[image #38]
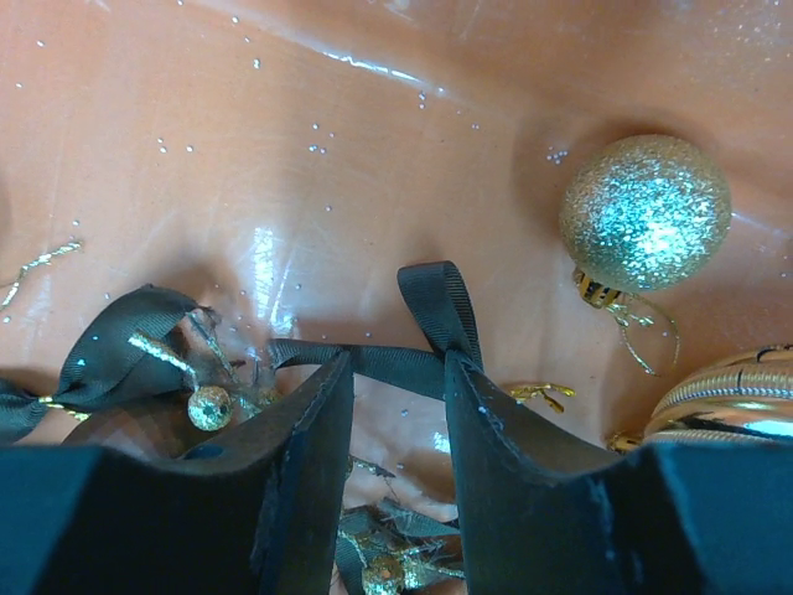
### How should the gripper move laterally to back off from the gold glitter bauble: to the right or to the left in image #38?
left

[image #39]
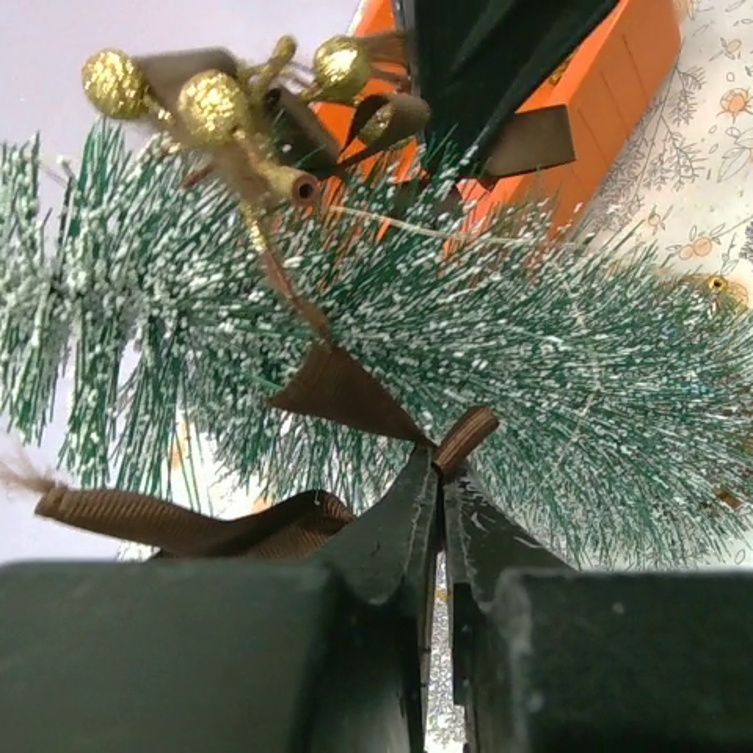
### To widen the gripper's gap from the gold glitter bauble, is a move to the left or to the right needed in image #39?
right

